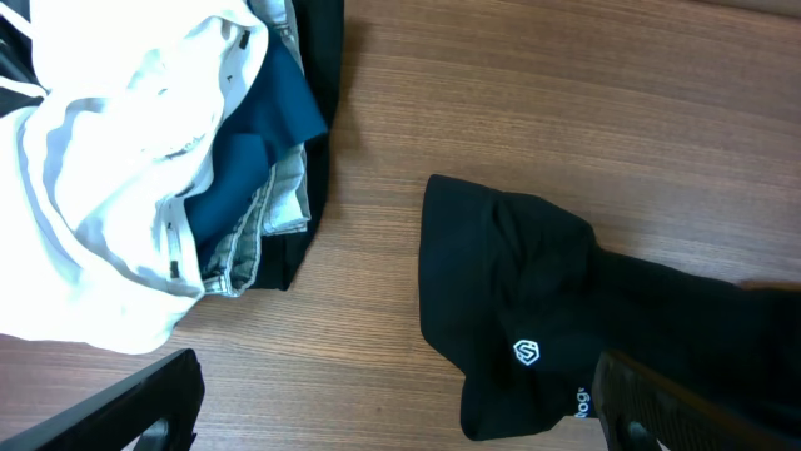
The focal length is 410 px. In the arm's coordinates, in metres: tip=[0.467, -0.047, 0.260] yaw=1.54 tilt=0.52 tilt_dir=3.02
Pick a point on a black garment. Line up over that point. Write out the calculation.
Black garment: at (521, 279)
Spot straight below the gripper: (383, 281)
Offset right in the image ≈ 0.118 m
Offset up in the image ≈ 0.005 m
Image right, in the arm's axes = (cos(yaw), sin(yaw)) = (cos(1.54), sin(1.54)) = (0.031, 1.000)
Image up, in the arm's axes = (-sin(yaw), cos(yaw)) = (-1.000, 0.031)
Move = offset right × image right + offset up × image up = 0.118 × (0.031, 1.000) + 0.005 × (-1.000, 0.031) = (-0.001, 0.118) m
Target = tip + move = (0.467, -0.047) + (-0.001, 0.118) = (0.466, 0.071) m
Distance to move = √((-0.001)² + 0.118²) = 0.118 m
Lined up before moving (within 0.02 m)? 0.118 ≥ 0.02, so no
